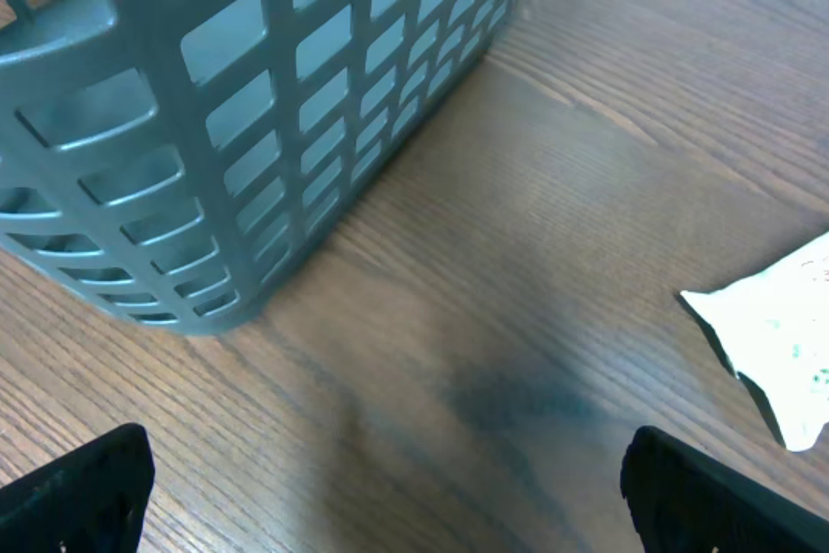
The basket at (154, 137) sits 8.2 cm from the gripper's fingertips.
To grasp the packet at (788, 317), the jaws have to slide right.
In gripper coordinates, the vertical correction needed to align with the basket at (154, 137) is 5.2 cm up.
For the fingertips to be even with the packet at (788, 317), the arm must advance 14.4 cm.
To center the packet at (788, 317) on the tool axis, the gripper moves 20.4 cm right and 5.5 cm down.
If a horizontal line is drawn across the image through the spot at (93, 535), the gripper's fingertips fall above it.
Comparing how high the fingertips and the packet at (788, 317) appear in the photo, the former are lower.
